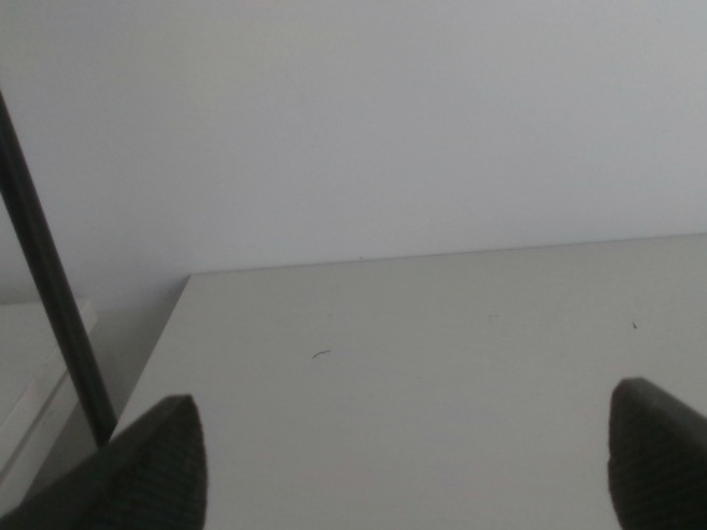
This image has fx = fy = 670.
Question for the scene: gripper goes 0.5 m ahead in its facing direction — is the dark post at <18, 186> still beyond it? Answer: No
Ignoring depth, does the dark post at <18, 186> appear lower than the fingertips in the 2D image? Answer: No
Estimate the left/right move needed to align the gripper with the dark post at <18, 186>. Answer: 0.242 m to the left
